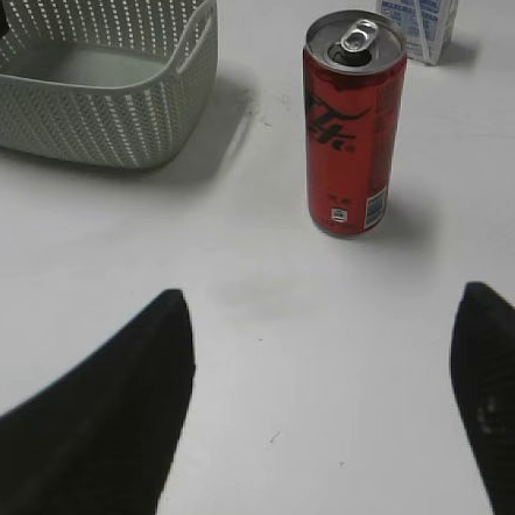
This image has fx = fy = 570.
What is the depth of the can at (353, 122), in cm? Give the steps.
True span ≈ 5.0 cm
Endpoints: (307, 122), (396, 122)
Span in the image = 396 - 307 = 89 px
Distance = focal length × true span / span in the image = 570 × 5.0 / 89 = 32.0 cm
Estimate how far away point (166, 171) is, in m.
0.432
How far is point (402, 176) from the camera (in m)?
0.429
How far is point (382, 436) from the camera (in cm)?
31.1
